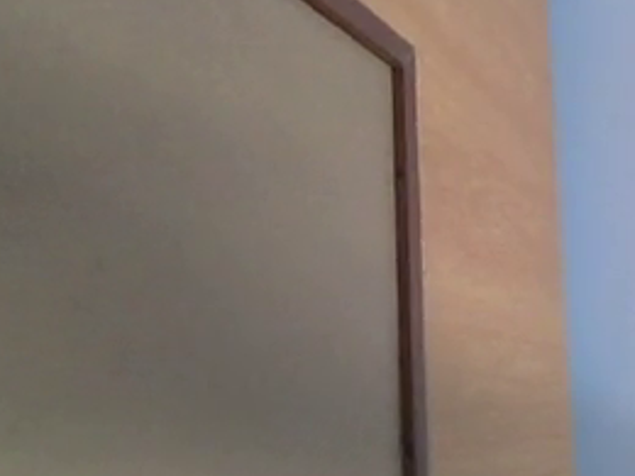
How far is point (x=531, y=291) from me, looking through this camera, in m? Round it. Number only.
0.69

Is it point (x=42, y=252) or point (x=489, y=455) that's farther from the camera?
point (x=489, y=455)

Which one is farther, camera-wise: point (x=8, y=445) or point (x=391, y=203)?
point (x=391, y=203)

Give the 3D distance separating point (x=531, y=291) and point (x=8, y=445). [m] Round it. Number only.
0.48

